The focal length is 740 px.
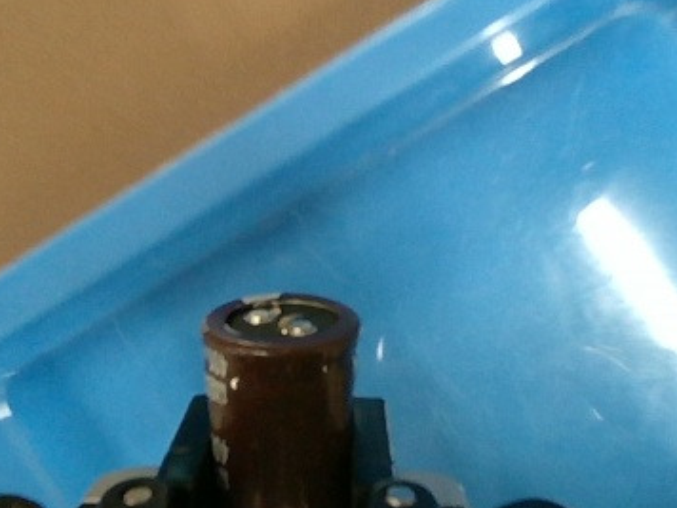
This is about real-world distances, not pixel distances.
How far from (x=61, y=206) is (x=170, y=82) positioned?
47 mm

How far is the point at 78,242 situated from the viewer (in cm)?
17.1

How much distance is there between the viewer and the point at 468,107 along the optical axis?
184 mm

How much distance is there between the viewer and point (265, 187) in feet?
0.565

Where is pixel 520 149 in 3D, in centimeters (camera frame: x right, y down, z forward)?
(4.6, -2.7, 18.6)

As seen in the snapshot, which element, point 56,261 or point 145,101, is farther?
point 145,101

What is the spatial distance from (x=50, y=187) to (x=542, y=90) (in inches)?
5.30

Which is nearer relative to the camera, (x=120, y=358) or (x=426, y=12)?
(x=426, y=12)

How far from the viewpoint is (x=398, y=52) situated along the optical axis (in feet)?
0.505

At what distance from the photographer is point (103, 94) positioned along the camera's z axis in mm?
195

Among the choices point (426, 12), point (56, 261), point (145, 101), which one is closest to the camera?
point (426, 12)

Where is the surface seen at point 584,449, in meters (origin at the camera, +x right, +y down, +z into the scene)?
(0.066, 0.052, 0.202)

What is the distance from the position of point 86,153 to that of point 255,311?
3.37 inches

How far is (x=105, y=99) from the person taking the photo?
0.641 ft

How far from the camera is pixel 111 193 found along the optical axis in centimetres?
20.1

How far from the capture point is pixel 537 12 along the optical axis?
0.151 m

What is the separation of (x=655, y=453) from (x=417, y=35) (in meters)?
0.129

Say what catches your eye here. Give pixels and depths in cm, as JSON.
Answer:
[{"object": "capacitor", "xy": [282, 457], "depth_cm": 13.0}]
